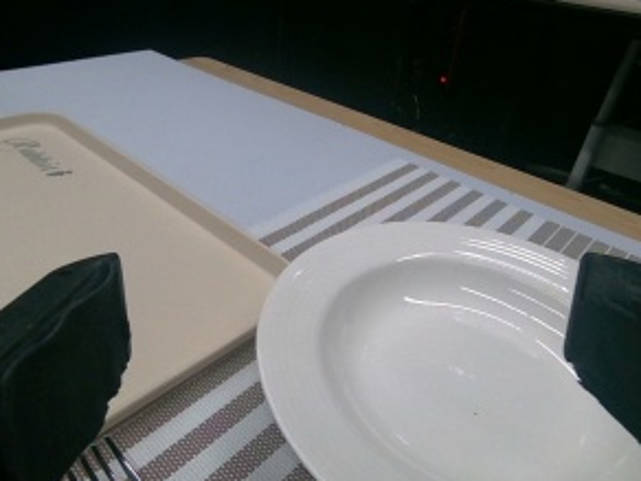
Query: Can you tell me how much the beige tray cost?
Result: I can't tell what the tray cost just from looking at it.
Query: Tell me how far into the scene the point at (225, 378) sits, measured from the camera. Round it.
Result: ~9in
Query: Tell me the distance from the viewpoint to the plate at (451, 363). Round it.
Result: ~10in
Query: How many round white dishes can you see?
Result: Just one.
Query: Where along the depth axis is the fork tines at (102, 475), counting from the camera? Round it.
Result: ~7in
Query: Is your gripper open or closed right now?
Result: It's open.
